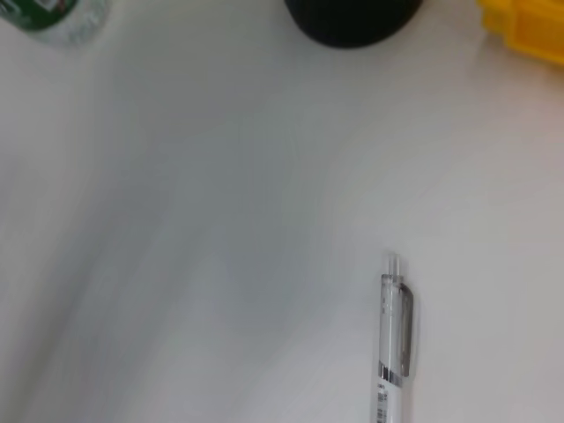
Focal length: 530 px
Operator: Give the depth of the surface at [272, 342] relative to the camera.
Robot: Maybe 27.9 cm.
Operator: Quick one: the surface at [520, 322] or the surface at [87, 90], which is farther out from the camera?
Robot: The surface at [87, 90].
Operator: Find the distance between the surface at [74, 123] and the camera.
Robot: I'd say 33.2 cm.
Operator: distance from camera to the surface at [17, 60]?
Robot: About 35.3 cm.
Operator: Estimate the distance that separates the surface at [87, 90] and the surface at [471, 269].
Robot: 24.8 cm or so.
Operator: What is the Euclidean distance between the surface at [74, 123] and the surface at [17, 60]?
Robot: 6.7 cm
